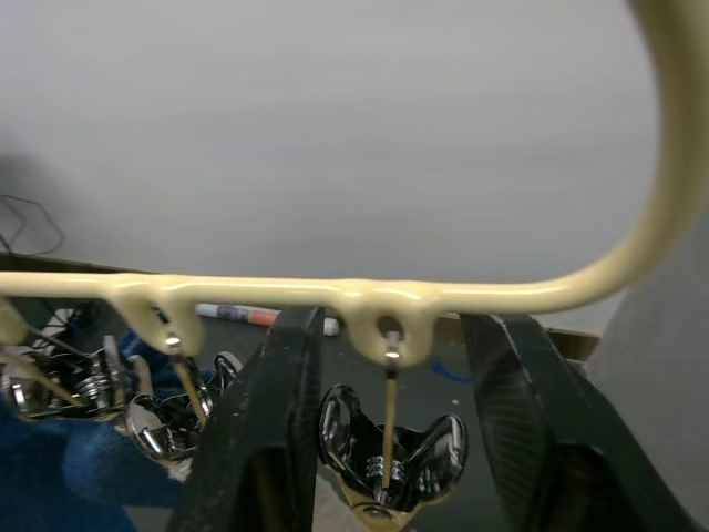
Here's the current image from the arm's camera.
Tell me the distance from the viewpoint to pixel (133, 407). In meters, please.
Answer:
0.12 meters.
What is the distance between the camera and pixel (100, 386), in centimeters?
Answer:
12 centimeters.
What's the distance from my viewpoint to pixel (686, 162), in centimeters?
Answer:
7 centimeters.
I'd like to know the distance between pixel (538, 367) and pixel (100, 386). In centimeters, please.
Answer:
12 centimeters.
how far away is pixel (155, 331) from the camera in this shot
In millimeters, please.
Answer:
100 millimeters.
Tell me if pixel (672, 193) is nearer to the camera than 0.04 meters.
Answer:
No.
